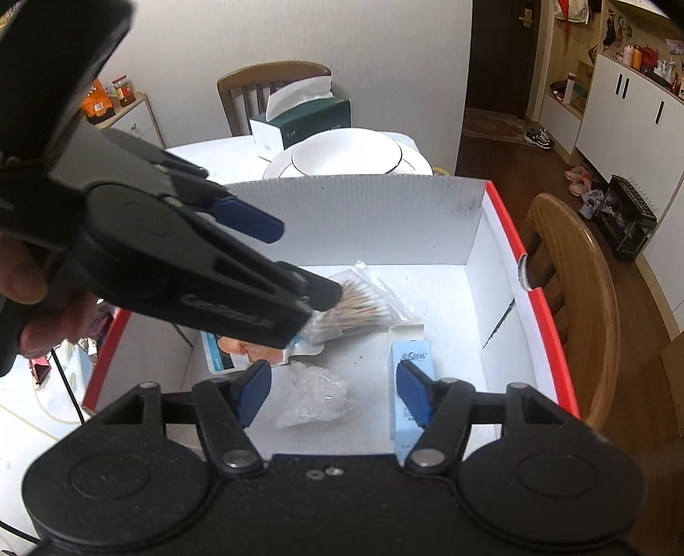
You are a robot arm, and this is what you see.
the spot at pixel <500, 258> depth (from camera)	22 cm
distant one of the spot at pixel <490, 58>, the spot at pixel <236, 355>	The spot at pixel <490, 58>
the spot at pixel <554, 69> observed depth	167 cm
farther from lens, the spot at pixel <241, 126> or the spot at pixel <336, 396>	The spot at pixel <241, 126>
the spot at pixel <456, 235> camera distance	29 cm
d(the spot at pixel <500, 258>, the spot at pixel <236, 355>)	23 cm
